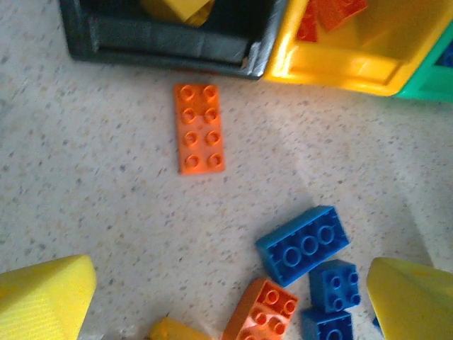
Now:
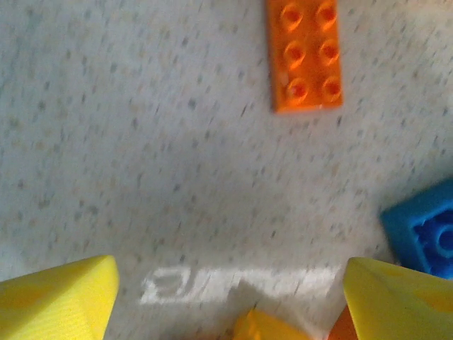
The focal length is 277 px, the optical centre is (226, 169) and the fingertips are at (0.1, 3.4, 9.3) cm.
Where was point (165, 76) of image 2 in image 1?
[104, 149]
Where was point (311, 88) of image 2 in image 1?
[203, 160]
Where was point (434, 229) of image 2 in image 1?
[283, 249]
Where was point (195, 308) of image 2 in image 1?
[120, 320]
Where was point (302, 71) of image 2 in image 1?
[197, 149]
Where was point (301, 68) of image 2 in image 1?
[196, 146]
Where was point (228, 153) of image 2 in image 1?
[148, 202]
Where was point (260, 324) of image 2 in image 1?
[170, 329]
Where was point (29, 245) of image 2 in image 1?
out of view
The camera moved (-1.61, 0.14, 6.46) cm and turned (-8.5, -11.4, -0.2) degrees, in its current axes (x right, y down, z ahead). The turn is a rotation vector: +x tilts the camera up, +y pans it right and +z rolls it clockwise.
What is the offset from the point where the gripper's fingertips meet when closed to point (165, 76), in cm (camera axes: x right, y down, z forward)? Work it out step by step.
In image 1: (104, 149)
Lens distortion: small
Corrected for the turn = (104, 149) rotated by (8.5, 11.4, 0.2) degrees = (164, 109)
Disparity in y = 109 - 76 = 33 px
Pixels from centre = 109 - 169 = -60 px
Depth = (focal length × move down - pixels from centre × move ahead) / disparity = (277 × 0.14 - (-60) × 6.46) / 33 = (38.78 - (-387.6)) / 33 = 426.38 / 33 = 12.9 cm
Right of the camera = (x - centre x) × depth / focal length = (165 - 226) × 12.9 / 277 = -2.8 cm
Down from the camera = (y - centre y) × depth / focal length = (76 - 169) × 12.9 / 277 = -4.3 cm
Offset = (right, down, depth) - fingertips = (-2.8, -4.3, 12.9) - (0.1, 3.4, 9.3) = (-2.9, -7.7, 3.6) cm
Between the fingers? no
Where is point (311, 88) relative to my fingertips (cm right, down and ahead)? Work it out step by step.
In image 1: (203, 160)
Lens distortion: small
Corrected for the turn = (203, 160) rotated by (8.5, 11.4, 0.2) degrees = (259, 118)
Disparity in x = 259 - 311 = -52 px
Pixels from centre = 259 - 226 = 33 px
Depth = (focal length × move right - pixels from centre × move ahead) / disparity = (277 × (-1.61) - 33 × 6.46) / (-52) = (-445.97 - 213.18) / (-52) = -659.15 / (-52) = 12.7 cm
Right of the camera = (x - centre x) × depth / focal length = (311 - 226) × 12.7 / 277 = 3.9 cm
Down from the camera = (y - centre y) × depth / focal length = (88 - 169) × 12.7 / 277 = -3.7 cm
Offset = (right, down, depth) - fingertips = (3.9, -3.7, 12.7) - (0.1, 3.4, 9.3) = (3.8, -7.1, 3.4) cm
Between the fingers? no
